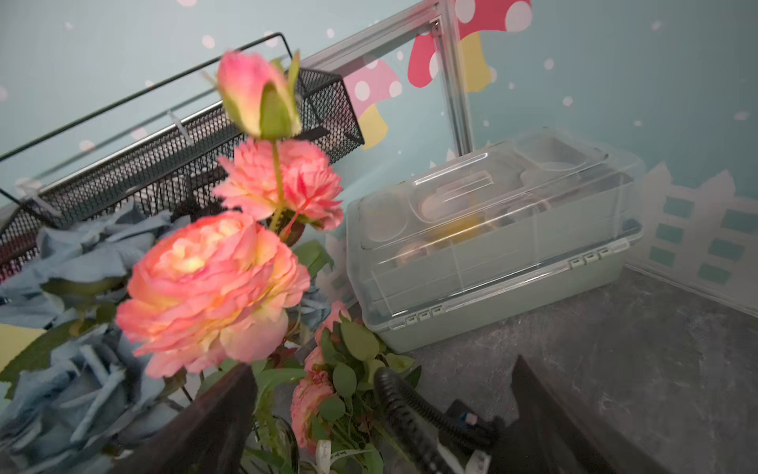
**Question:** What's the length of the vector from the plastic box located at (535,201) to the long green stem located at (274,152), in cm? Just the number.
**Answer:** 32.1

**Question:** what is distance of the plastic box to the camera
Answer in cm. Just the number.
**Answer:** 33.7

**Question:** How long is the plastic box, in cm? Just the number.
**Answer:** 39.5

